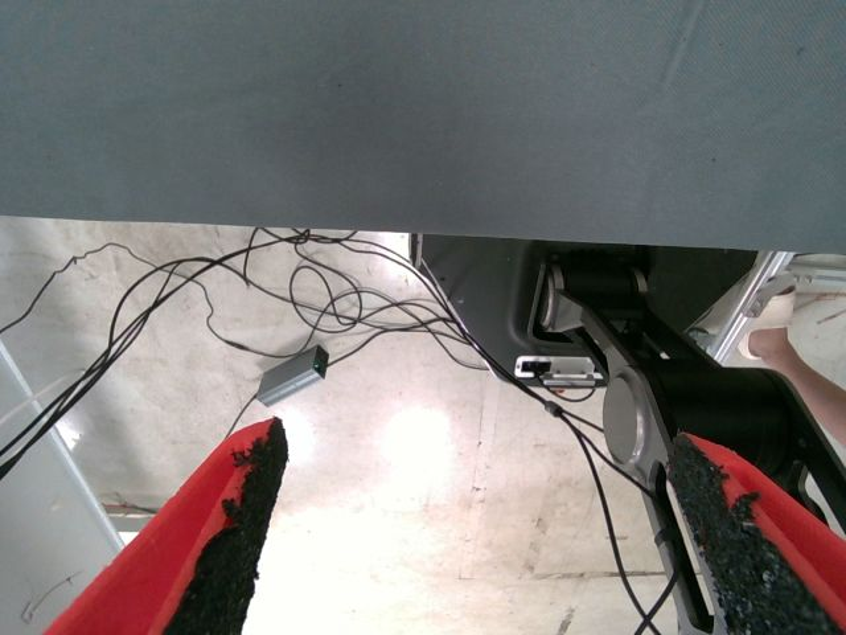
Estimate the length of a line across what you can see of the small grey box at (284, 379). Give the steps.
True size ≈ 22.7 cm
Edge pixels: (258, 393), (328, 357)
Size in pixels = sqrt((328 - 258)^2 + (393 - 357)^2) = 79 px
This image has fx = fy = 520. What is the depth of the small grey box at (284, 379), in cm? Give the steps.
Distance = focal length * true size / size in pixels = 520 * 22.7 / 79 = 149.4 cm
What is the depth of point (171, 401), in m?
1.567
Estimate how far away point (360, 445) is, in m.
1.717
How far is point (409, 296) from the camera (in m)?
1.350
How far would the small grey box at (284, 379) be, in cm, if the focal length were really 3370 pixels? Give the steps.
Distance = focal length * true size / size in pixels = 3370 * 22.7 / 79 = 968.3 cm
